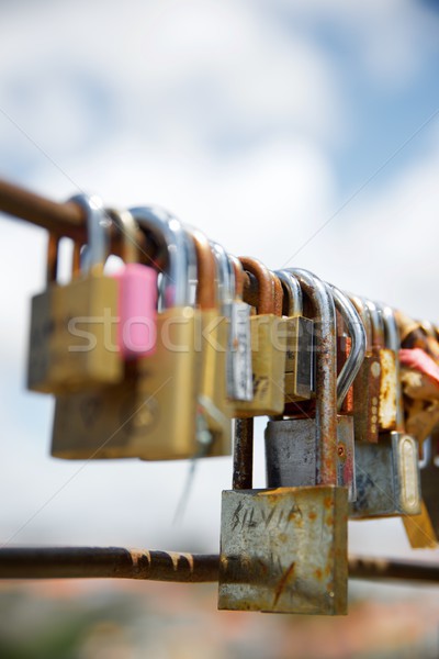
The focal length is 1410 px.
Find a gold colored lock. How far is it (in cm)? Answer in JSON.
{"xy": [148, 379], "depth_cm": 40.5}
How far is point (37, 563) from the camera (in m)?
0.47
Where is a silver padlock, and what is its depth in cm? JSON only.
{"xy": [291, 521], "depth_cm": 48.3}
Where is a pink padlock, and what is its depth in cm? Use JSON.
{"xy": [134, 294], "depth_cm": 40.6}
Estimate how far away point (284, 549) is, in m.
0.48
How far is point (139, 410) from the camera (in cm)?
40.4
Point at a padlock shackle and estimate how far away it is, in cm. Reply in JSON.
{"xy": [323, 376], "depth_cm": 50.7}
